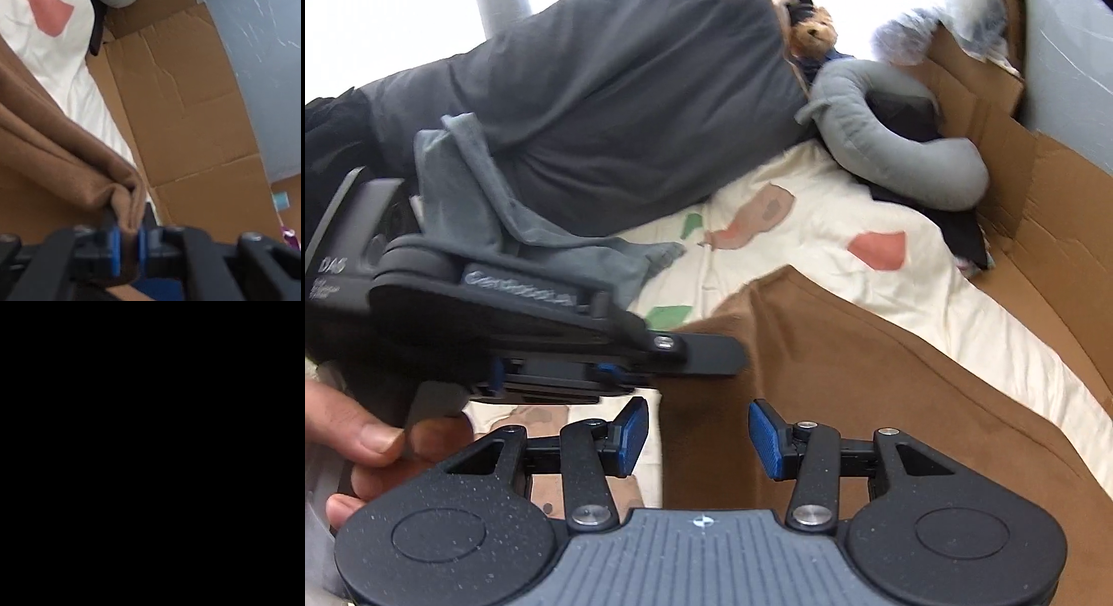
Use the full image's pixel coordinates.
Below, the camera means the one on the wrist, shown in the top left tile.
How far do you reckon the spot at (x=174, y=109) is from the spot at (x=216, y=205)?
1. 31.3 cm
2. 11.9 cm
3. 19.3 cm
3
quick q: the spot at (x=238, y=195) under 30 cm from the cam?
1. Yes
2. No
2
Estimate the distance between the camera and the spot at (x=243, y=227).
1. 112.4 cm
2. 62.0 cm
2
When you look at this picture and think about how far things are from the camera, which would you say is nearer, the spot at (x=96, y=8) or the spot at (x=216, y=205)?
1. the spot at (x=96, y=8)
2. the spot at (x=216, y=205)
1
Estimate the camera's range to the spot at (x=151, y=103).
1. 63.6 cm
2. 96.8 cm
1
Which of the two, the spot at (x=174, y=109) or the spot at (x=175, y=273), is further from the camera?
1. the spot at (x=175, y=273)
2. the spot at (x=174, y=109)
2
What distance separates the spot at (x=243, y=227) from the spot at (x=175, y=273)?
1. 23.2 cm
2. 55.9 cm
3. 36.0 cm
2
